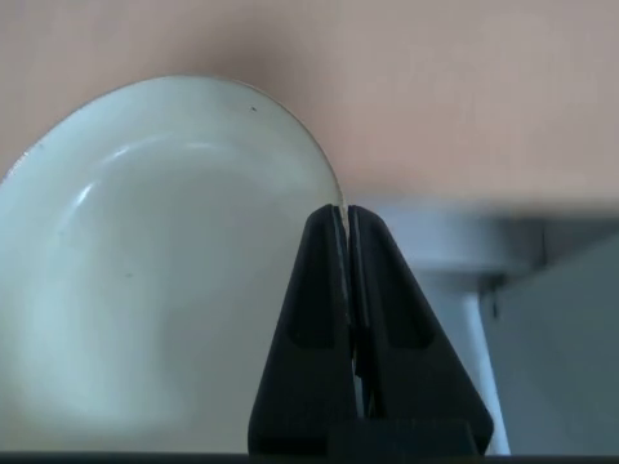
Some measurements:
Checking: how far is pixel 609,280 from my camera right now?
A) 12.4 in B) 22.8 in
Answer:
A
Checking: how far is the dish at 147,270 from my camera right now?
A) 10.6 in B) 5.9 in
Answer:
B
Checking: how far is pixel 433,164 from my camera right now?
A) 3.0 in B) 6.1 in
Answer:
B
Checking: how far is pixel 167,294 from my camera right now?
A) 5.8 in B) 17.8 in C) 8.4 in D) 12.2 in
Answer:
A
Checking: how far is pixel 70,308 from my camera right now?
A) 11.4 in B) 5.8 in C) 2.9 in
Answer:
B
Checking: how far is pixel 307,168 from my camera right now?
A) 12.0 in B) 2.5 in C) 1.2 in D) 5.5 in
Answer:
D
